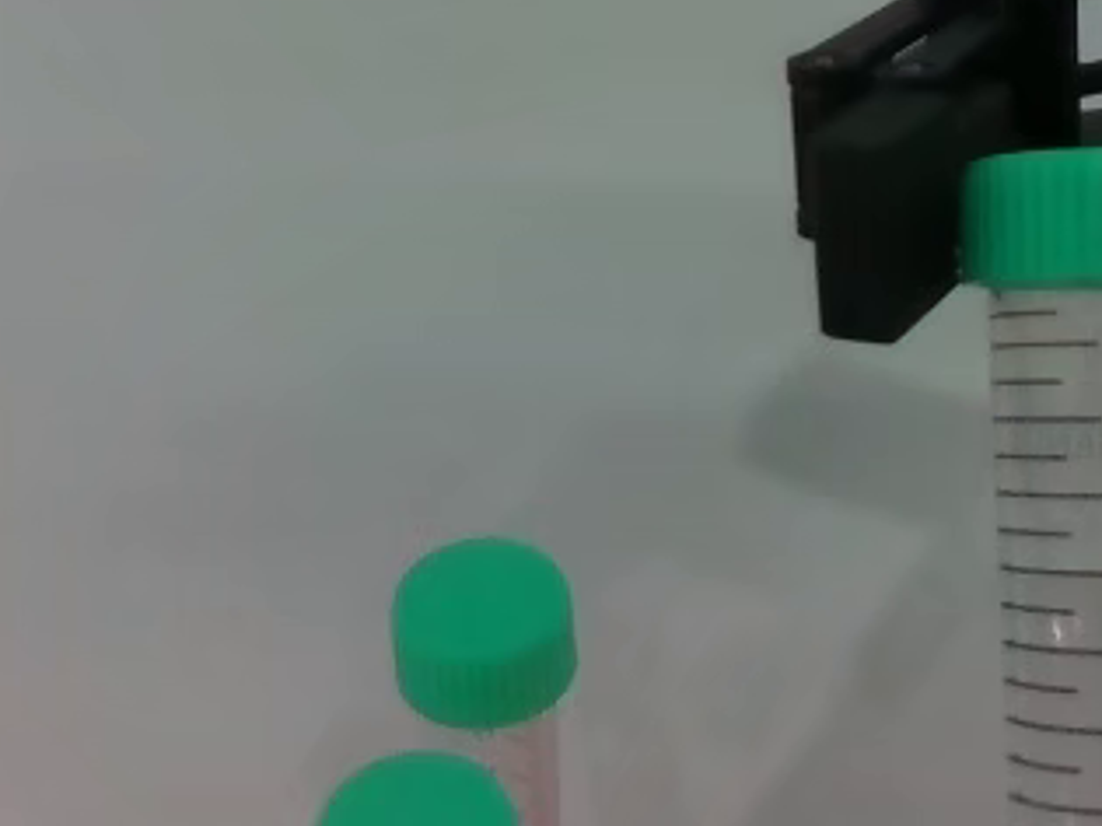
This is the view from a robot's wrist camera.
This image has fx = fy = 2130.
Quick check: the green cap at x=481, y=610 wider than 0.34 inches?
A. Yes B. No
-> A. Yes
